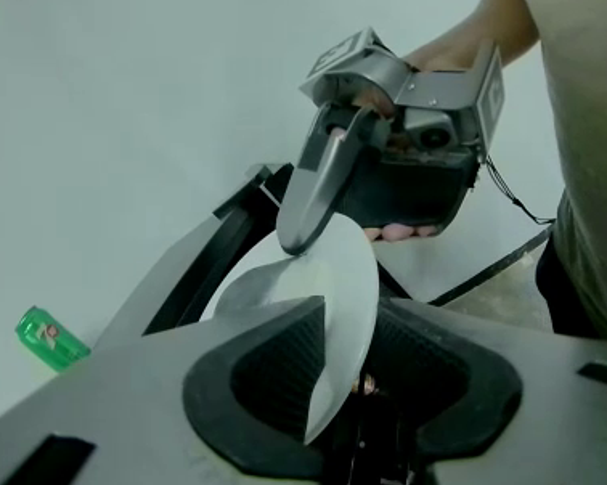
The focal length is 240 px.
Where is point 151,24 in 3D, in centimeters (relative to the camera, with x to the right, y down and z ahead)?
(-45.8, -56.4, 46.0)

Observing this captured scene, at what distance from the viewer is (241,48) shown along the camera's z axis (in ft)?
1.64

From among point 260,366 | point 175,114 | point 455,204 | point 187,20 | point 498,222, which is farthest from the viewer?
point 498,222

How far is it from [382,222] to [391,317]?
0.254 feet

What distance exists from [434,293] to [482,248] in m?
0.29

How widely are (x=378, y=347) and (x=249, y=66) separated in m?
0.68

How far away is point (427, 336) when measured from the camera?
8.0 centimetres

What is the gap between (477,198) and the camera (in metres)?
0.70

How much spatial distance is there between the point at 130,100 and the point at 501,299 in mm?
1553

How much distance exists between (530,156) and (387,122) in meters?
0.85

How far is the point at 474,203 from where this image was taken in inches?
28.22

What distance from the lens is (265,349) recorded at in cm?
8.5

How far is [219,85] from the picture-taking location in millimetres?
562

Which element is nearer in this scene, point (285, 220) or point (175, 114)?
point (285, 220)

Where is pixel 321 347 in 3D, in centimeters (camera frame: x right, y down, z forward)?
(0.8, 5.2, 11.9)

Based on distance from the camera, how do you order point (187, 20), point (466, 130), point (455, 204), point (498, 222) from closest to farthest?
point (466, 130) → point (455, 204) → point (187, 20) → point (498, 222)

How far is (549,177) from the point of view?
604mm

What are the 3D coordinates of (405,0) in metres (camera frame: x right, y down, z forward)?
(0.244, -0.607, 0.384)

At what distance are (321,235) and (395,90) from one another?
0.10m

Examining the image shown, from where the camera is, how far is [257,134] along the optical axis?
24.92 inches

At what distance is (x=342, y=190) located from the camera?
151 mm

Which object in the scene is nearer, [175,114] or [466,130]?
[466,130]

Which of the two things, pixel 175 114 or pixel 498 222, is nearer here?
pixel 175 114
